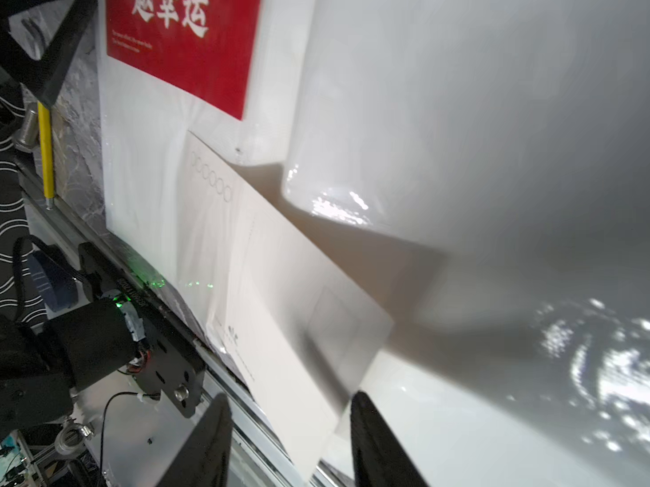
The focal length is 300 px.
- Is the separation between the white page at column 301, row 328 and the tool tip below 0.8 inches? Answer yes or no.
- no
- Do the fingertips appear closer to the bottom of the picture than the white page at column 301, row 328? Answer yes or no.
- yes
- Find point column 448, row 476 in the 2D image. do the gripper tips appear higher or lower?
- higher
